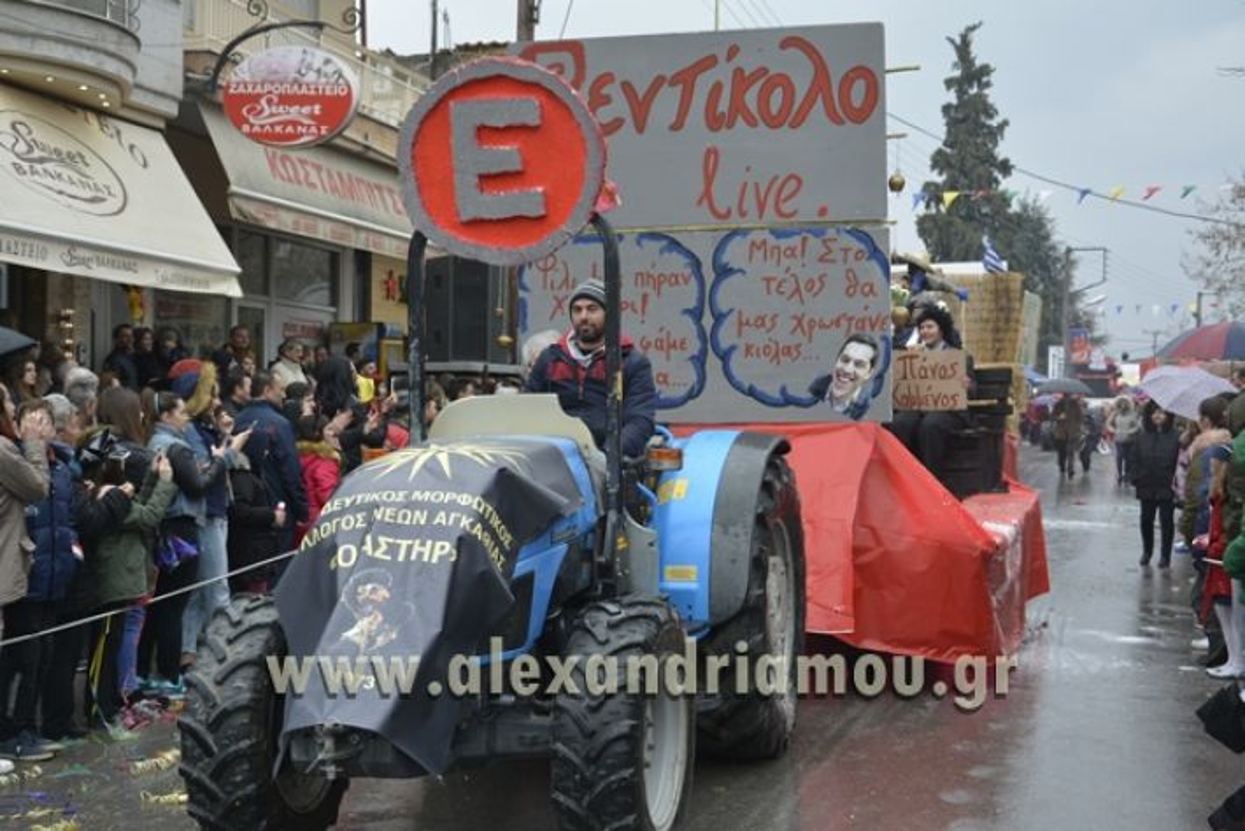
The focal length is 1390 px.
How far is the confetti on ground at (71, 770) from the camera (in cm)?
614.8
